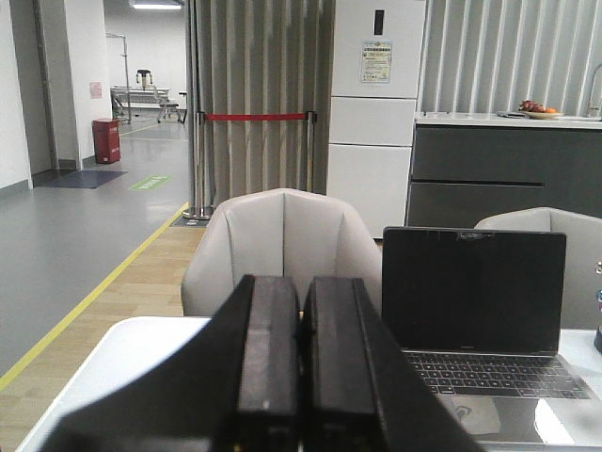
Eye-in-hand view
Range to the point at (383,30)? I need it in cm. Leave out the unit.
303.6
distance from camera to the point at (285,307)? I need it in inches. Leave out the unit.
3.9
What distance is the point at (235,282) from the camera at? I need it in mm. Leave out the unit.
1106
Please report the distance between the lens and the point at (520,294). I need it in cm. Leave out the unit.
76.7
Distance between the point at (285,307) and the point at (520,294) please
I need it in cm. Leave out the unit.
77.1
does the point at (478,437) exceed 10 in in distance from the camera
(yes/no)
yes
